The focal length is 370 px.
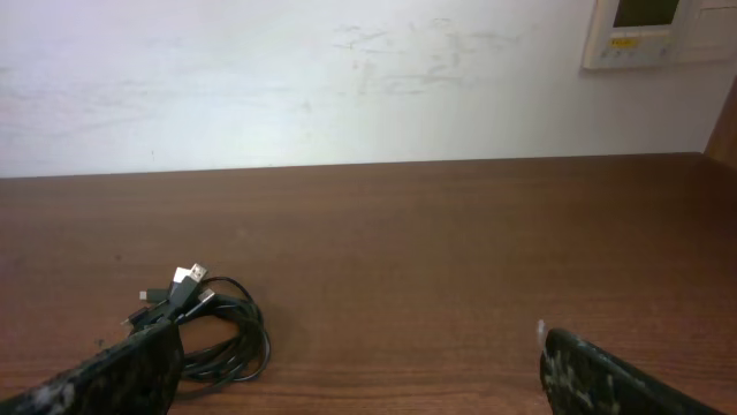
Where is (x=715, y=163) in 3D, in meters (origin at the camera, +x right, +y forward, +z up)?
(0.553, 0.584, 0.068)

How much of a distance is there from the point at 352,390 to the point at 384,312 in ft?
0.262

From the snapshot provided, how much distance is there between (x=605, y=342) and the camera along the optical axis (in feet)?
0.966

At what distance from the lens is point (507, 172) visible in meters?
0.582

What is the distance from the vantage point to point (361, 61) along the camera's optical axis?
55.6 centimetres

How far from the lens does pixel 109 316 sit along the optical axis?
1.116ft

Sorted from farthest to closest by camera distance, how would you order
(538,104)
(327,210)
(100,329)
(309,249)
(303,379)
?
(538,104) → (327,210) → (309,249) → (100,329) → (303,379)

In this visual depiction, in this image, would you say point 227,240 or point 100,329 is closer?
point 100,329

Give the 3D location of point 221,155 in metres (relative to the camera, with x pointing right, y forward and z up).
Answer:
(-0.240, 0.623, 0.085)

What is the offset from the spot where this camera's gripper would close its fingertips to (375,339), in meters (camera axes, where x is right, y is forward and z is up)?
(0.009, 0.213, -0.075)

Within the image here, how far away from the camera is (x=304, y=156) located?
2.052ft

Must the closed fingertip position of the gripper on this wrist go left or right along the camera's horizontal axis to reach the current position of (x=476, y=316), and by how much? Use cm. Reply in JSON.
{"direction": "right", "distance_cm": 9.7}

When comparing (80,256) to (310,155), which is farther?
(310,155)

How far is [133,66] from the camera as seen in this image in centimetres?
55.5

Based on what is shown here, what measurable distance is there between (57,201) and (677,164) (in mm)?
956

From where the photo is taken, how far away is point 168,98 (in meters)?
0.578

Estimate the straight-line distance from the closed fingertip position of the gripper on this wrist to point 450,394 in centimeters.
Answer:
20.3

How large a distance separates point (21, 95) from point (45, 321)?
43.5cm

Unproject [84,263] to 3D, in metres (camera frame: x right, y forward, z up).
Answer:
(-0.314, 0.413, -0.064)

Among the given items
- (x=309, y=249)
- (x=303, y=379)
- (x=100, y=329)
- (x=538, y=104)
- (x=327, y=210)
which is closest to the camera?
(x=303, y=379)

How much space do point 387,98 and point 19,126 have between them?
59.4cm

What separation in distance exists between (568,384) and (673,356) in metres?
0.285

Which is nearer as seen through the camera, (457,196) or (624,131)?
(457,196)

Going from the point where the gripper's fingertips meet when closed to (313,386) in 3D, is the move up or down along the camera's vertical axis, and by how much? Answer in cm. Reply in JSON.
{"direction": "down", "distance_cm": 9.7}

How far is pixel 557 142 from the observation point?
0.619m

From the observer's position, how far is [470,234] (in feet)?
1.429

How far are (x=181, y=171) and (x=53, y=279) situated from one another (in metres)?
0.280
